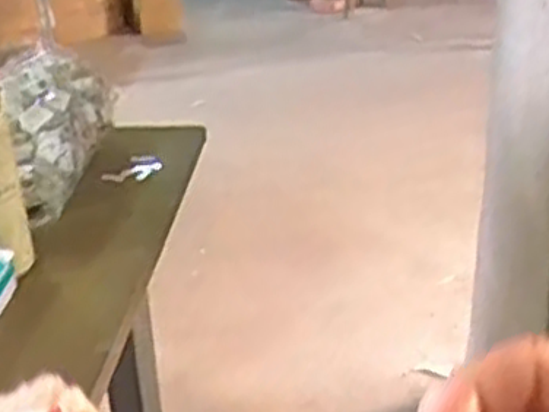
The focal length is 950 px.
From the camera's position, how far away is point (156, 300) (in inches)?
83.04

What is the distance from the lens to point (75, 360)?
0.644m

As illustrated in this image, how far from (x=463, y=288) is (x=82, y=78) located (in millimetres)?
1250

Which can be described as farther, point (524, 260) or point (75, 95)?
point (524, 260)

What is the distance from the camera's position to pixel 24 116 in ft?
2.752

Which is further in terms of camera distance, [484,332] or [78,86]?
[484,332]

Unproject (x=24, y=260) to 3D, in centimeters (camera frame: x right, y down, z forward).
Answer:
(-19.2, 4.2, 73.2)

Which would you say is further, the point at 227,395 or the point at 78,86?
the point at 227,395

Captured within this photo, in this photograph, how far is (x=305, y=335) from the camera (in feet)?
5.926

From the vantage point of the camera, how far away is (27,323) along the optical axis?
69.4 centimetres

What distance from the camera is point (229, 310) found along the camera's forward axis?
1.862 metres

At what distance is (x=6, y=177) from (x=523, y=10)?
807mm

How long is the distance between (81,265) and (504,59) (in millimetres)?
794

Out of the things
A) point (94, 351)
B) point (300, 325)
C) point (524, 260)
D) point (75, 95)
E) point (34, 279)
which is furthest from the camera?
point (300, 325)

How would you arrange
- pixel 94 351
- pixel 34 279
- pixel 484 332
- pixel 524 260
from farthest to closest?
pixel 484 332 → pixel 524 260 → pixel 34 279 → pixel 94 351

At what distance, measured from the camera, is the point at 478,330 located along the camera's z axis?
155.8 centimetres

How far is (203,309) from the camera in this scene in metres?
1.887

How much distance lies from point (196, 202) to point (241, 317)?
562 millimetres

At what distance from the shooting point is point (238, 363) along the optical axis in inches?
73.89

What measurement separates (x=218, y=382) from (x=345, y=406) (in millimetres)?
263

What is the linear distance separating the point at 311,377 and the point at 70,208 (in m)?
1.087

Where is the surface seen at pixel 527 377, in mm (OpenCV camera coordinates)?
(65, 44, 244)

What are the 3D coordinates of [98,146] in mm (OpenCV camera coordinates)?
(-168, -56, 918)
